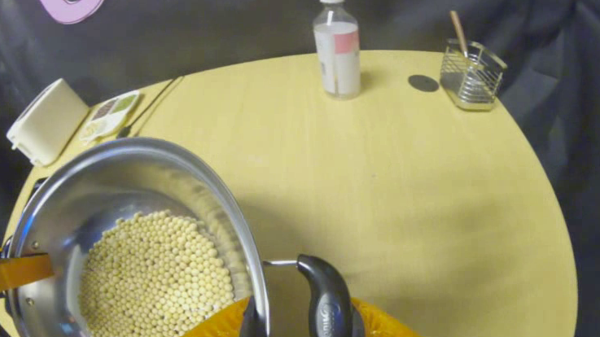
(1) Seen from the camera, which is farther off, pixel 359,90 or pixel 487,253? Reply in plain English.
Solution: I'd go with pixel 359,90.
(2) When you look at this photo, can you tell me which of the two, pixel 440,242 or the pot at pixel 116,170, is positioned farther away from the camera that took it? Reply in plain English.
Solution: Looks like pixel 440,242.
(3) Distance between the pot at pixel 116,170 and pixel 175,191 please
Roughly is fine. Reply in plain English.
Solution: approx 59mm
